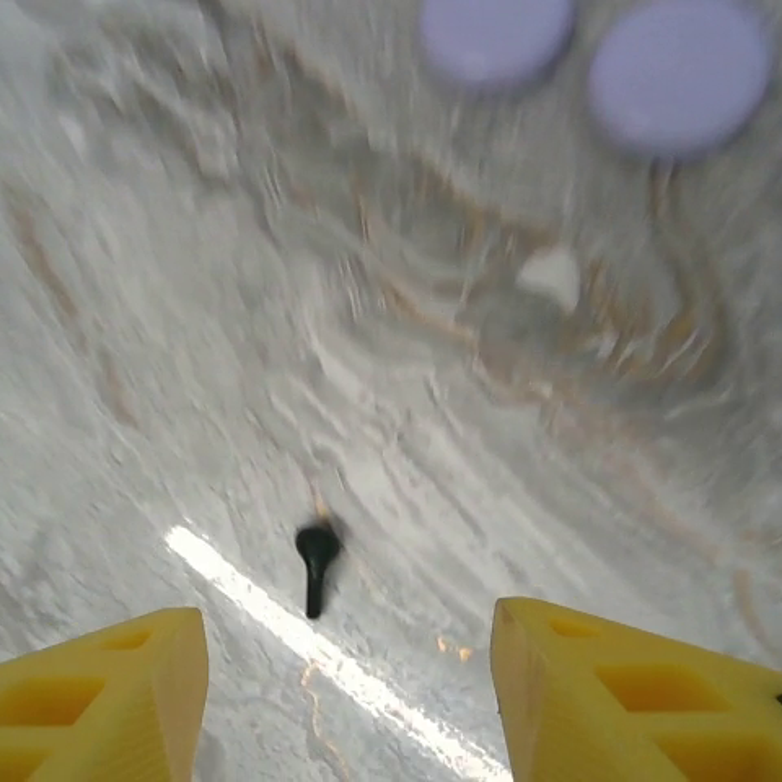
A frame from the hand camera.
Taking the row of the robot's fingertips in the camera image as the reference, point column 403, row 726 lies below it.
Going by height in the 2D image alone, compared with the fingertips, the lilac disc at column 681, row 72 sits higher.
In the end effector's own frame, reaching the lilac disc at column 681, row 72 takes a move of 3.8 in right, 3.1 in up and 5.2 in forward.
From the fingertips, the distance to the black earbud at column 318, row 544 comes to 5.0 in.
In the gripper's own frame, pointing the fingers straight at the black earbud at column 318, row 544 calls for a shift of 0.3 in left and 2.7 in down.
